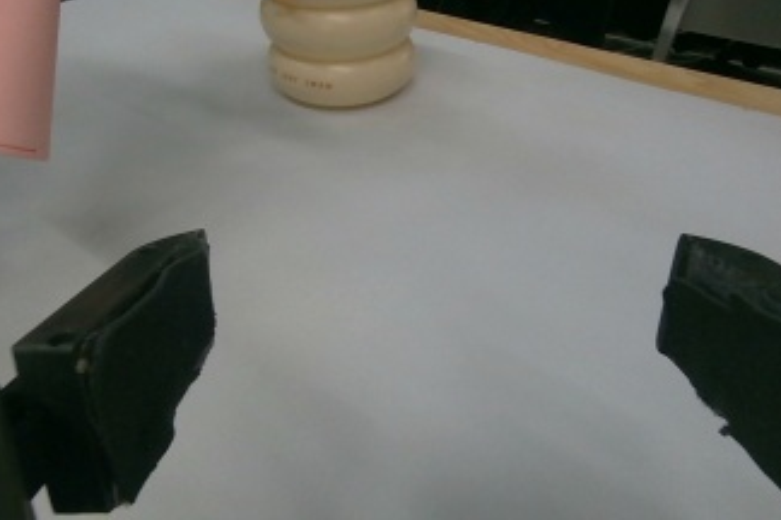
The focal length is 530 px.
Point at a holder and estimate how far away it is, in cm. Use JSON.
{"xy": [341, 20], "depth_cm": 30.5}
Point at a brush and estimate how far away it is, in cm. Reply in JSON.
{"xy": [8, 44], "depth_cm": 18.0}
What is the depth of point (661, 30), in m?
1.490
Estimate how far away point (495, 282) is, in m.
0.227
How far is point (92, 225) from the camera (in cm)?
25.8
